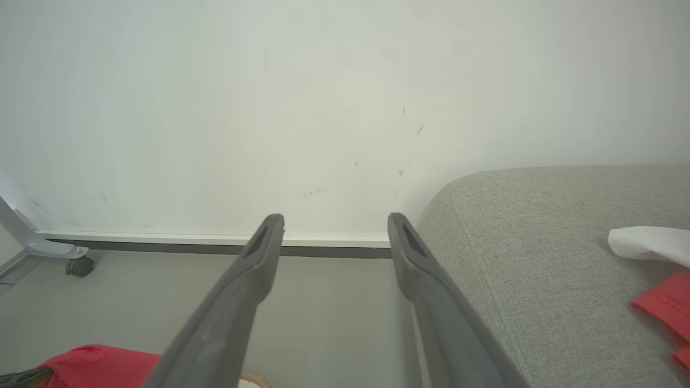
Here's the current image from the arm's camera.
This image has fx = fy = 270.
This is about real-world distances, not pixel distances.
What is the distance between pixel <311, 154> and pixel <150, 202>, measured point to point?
18.9 in.
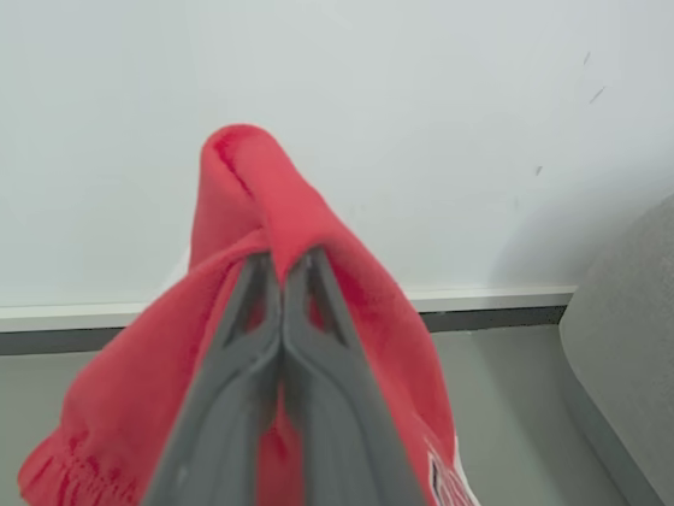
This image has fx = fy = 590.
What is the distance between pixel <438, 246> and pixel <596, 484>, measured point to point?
12.4 in.
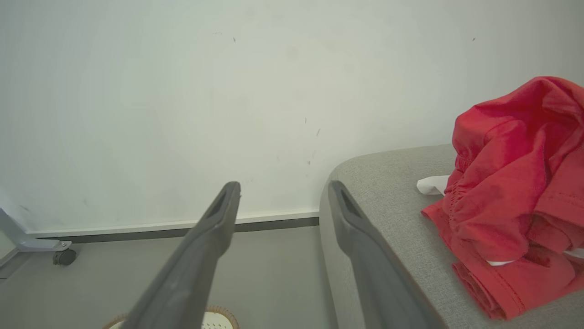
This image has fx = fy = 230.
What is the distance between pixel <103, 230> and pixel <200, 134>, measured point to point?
23.1 in.
